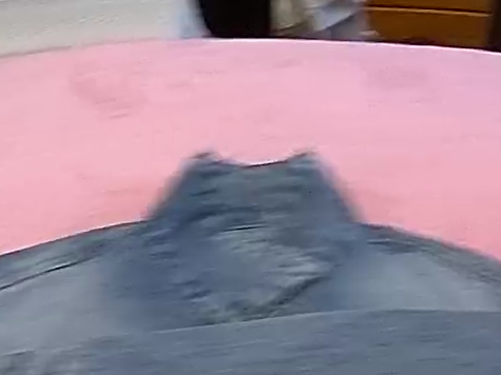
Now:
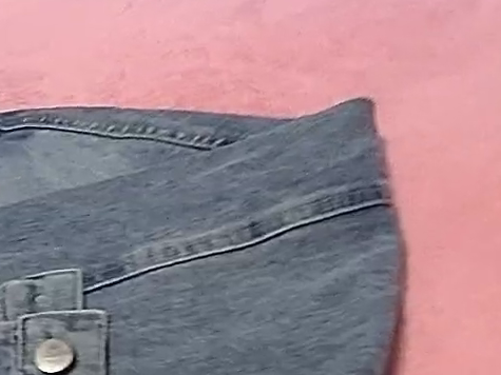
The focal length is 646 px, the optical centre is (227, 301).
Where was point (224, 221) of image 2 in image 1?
out of view
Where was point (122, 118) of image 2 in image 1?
[487, 263]
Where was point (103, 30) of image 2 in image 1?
[442, 176]
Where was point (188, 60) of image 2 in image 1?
out of view
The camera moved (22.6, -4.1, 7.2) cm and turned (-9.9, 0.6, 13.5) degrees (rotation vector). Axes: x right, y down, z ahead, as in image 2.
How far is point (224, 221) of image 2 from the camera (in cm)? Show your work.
In image 1: out of view, so can't triangulate
Depth by eye ≈ 30.0 cm
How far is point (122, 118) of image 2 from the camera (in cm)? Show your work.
In image 1: (487, 263)
Lens distortion: too large to triangulate
Depth by eye ≈ 36.0 cm
